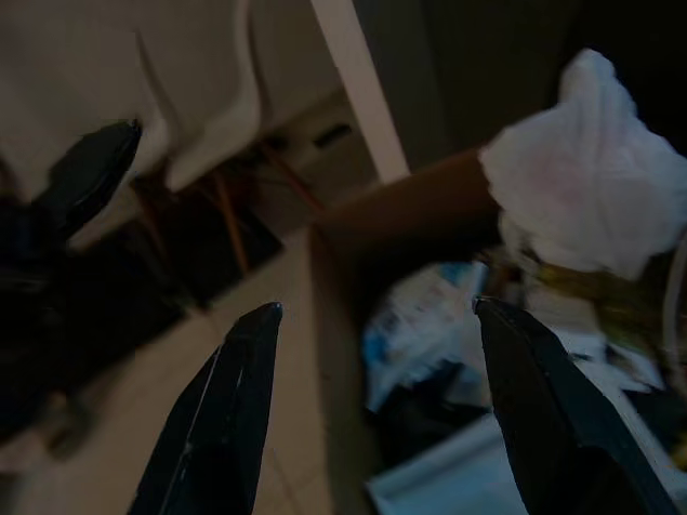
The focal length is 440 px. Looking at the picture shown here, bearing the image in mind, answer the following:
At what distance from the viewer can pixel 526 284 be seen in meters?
0.368

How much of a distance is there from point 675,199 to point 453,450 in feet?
0.691

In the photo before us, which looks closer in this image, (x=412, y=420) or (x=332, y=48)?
(x=412, y=420)

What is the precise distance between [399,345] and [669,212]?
229 mm

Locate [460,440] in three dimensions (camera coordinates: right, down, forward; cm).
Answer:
(7.9, 12.4, 29.6)

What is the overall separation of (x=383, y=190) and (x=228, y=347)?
34.9 centimetres

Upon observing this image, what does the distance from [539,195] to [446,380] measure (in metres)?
0.165

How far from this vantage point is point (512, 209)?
1.087 ft

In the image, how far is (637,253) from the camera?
11.36 inches

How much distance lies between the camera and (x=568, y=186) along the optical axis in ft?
0.980

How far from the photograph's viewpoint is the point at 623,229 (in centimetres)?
28.7

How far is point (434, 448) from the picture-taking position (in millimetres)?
306

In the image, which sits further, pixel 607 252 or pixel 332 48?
pixel 332 48

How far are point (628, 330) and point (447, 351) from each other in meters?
0.135

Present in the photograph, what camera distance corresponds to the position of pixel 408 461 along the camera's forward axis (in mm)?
332

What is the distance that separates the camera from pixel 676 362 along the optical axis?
0.301m

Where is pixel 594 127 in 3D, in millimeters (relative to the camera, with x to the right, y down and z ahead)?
(163, -85, 282)

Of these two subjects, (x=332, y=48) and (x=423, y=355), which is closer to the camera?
(x=423, y=355)

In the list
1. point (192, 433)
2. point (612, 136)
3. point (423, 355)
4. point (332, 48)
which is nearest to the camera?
point (192, 433)

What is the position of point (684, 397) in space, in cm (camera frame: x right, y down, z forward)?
(22.7, 9.3, 29.2)

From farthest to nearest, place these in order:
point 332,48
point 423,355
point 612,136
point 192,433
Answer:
point 332,48
point 423,355
point 612,136
point 192,433

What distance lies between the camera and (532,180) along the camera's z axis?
0.317 m

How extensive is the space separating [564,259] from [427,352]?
0.451ft
